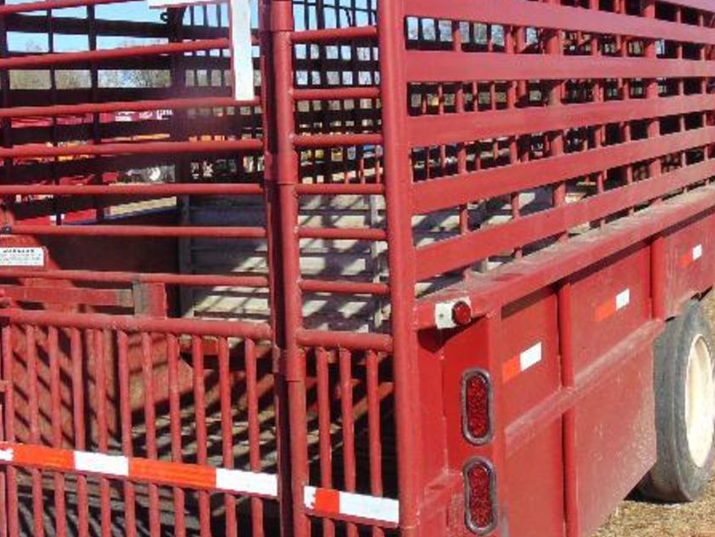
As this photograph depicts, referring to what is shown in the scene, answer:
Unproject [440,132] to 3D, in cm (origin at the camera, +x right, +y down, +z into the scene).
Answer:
(20, -34, 286)

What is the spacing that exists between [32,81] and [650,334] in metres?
5.14

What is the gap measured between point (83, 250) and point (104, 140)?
2.38 feet

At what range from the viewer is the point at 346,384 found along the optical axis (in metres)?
2.86

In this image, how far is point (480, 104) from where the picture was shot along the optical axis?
543 cm

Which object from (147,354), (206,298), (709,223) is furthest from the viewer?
(709,223)

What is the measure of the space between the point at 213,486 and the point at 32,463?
638 millimetres

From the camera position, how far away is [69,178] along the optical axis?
5.15m

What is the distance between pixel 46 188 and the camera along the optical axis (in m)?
3.22

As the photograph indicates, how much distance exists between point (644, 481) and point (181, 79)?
278 centimetres

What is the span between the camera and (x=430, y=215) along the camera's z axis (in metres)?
4.50

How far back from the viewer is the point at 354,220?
14.3ft

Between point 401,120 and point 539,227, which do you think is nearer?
point 401,120

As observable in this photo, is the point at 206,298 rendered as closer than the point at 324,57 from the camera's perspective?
Yes

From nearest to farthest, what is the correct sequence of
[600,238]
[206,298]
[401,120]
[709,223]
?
[401,120] < [600,238] < [206,298] < [709,223]

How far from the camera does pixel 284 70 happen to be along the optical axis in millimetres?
2748

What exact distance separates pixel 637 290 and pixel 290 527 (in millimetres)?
1989

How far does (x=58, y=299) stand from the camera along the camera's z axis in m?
3.78

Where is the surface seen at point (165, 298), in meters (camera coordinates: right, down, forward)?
(-0.60, 0.09, 3.64)

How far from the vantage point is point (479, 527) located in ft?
9.80

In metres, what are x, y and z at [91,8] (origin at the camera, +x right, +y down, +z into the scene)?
(-1.01, -0.99, 4.34)

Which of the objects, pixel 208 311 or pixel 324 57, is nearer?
pixel 208 311

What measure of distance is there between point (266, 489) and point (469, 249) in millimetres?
811
